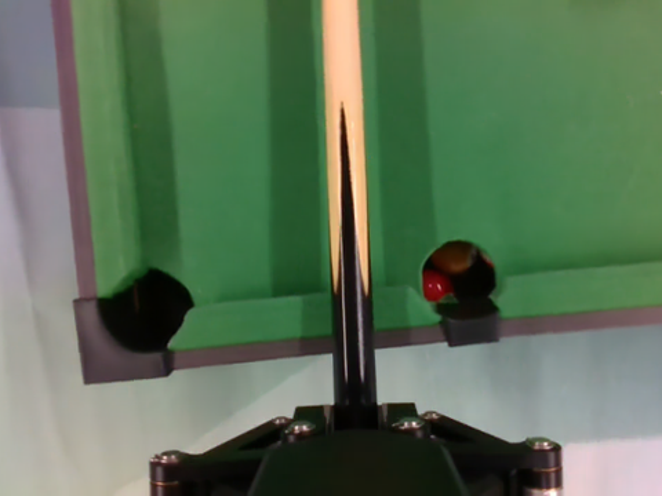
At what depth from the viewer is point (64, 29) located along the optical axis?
11.12 inches

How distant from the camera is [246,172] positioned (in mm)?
297

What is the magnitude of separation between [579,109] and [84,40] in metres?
0.23

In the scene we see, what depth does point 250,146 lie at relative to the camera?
0.30m

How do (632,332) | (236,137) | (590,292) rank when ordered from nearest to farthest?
(590,292) < (236,137) < (632,332)

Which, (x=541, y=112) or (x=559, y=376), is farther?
(x=559, y=376)

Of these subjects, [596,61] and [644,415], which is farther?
[644,415]

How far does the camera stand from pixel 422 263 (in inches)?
11.60

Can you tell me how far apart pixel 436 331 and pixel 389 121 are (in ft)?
0.33

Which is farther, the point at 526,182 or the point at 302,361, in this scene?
the point at 302,361

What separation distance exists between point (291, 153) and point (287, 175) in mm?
11

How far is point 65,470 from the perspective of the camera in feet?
1.19

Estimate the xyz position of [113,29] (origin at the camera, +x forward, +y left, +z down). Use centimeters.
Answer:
(28.5, 9.7, -9.7)

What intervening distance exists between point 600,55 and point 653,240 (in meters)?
0.09

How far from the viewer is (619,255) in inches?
11.39

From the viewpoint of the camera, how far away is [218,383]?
358 millimetres

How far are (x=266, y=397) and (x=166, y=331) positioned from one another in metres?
0.09

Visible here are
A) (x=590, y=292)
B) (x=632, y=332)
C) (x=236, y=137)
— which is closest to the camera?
(x=590, y=292)

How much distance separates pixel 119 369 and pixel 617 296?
0.741 feet

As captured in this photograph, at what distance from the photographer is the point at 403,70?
11.51 inches

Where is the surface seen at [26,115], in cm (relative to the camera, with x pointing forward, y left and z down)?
(35.6, 16.8, -7.4)

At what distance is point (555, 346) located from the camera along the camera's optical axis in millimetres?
349

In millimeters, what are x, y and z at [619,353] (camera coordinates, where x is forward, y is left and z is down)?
(348, -164, 60)
